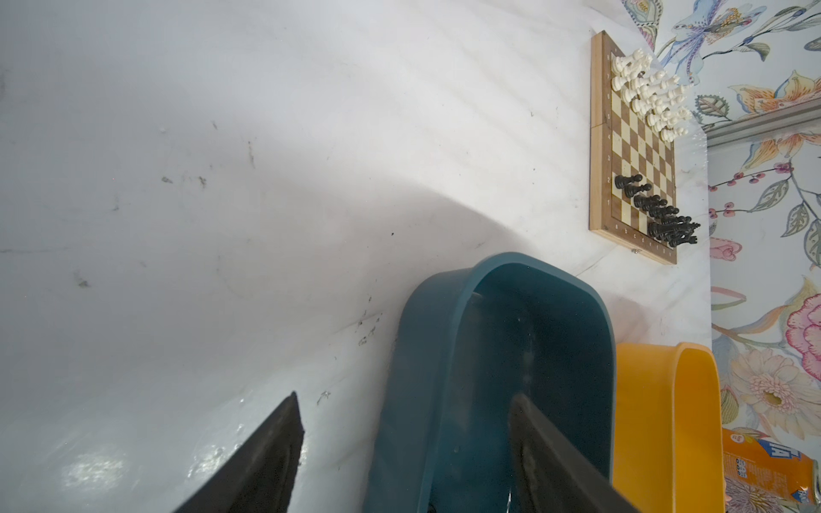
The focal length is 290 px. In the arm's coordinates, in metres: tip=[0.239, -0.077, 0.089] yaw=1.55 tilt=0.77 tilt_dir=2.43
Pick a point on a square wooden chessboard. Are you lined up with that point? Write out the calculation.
Square wooden chessboard: at (599, 133)
Going straight down, the gripper lands at: (326, 358)
Error right in the picture ≈ 0.316 m
Error up in the picture ≈ 0.203 m
Picture right, in the arm's axes = (cos(yaw), sin(yaw)) = (cos(1.55), sin(1.55)) = (0.021, 1.000)
Picture up, in the arm's axes = (-sin(yaw), cos(yaw)) = (-1.000, 0.021)
Move = error right · picture right + error up · picture up = 0.316 · (0.021, 1.000) + 0.203 · (-1.000, 0.021) = (-0.196, 0.320) m
Goal = tip + move = (0.239, -0.077) + (-0.196, 0.320) = (0.043, 0.243) m
Length of the move = √((-0.196)² + 0.320²) = 0.375 m
Lined up (within 0.02 m)? 0.375 ≥ 0.02, so no
